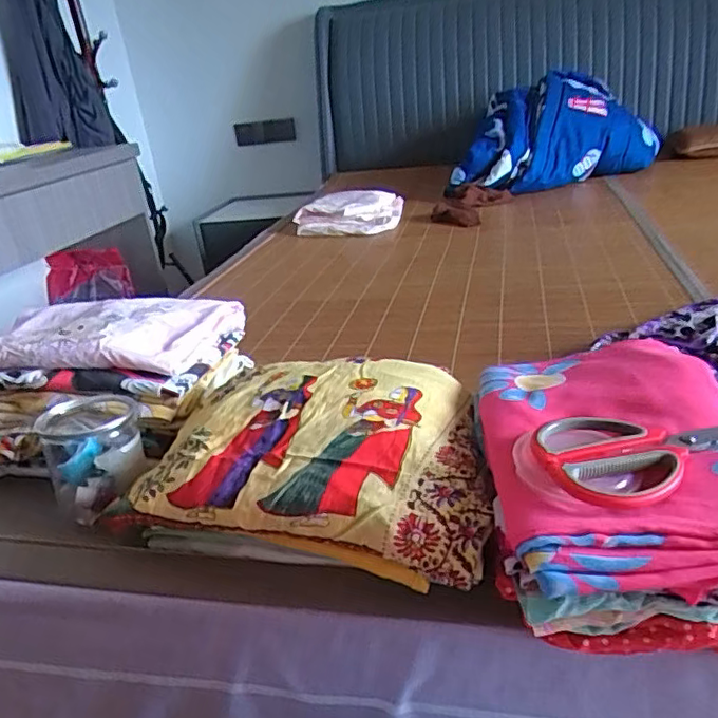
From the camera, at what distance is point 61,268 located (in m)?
2.157

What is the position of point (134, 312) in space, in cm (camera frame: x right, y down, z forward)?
(-26.6, -5.6, 74.4)

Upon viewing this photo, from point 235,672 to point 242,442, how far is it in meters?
0.183

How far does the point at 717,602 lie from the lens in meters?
0.380

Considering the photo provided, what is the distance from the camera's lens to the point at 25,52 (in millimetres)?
2186

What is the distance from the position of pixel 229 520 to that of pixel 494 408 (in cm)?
23.5

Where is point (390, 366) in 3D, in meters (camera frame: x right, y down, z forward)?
(0.030, 0.008, 0.603)

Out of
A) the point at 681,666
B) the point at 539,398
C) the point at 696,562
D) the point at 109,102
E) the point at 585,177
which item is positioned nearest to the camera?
the point at 696,562

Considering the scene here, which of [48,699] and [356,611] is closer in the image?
[356,611]

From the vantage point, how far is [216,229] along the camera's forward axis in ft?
8.615

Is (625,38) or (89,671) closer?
(89,671)

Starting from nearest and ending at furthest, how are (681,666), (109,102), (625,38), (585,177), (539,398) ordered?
(681,666) → (539,398) → (585,177) → (625,38) → (109,102)

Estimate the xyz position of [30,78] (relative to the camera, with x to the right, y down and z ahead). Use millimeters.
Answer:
(-1146, -977, 2188)

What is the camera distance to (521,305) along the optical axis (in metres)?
1.013

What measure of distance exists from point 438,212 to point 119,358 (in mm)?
1163

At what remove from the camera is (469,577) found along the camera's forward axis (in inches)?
16.59

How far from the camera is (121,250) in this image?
2117mm

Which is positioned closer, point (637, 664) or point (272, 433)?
point (637, 664)

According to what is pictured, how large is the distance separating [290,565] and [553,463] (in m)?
0.222

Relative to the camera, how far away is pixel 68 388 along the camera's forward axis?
0.648 meters

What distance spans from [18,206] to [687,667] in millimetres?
1629

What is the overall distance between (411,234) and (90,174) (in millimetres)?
964

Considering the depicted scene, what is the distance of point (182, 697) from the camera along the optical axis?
53.2cm
